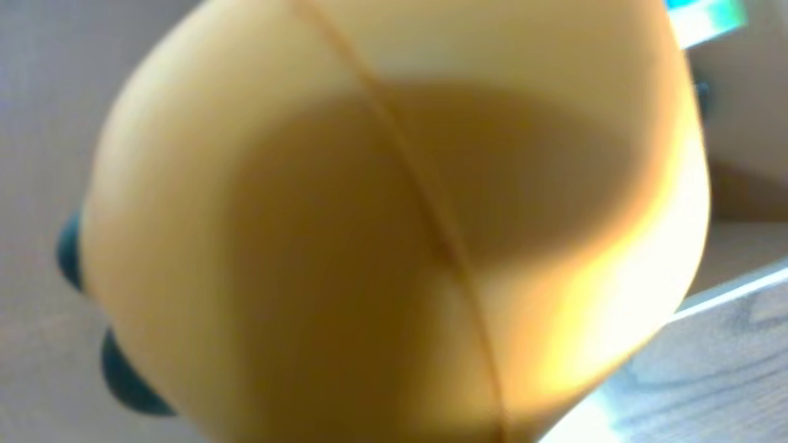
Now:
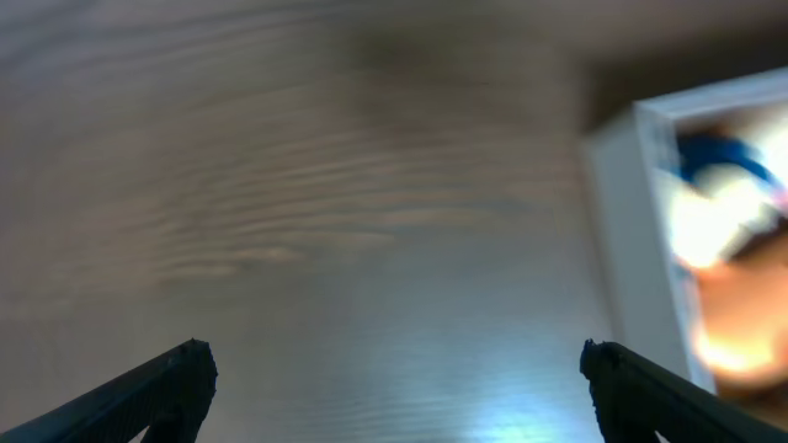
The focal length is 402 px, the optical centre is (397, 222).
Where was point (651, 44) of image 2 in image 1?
out of view
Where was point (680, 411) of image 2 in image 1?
on the gripper
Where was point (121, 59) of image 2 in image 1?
out of view
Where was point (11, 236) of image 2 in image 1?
out of view
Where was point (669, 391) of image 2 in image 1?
on the gripper
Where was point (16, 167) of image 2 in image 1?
out of view
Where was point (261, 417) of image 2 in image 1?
out of view
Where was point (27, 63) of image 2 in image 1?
out of view
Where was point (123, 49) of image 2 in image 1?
out of view
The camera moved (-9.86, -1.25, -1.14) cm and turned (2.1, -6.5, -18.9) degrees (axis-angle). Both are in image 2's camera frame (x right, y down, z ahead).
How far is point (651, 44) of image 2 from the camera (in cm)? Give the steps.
In image 1: out of view, so can't triangulate
Depth by eye ≈ 30.0 cm
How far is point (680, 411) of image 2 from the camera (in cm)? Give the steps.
In image 1: it moves with the camera, so can't triangulate
Depth by eye ≈ 6.4 cm
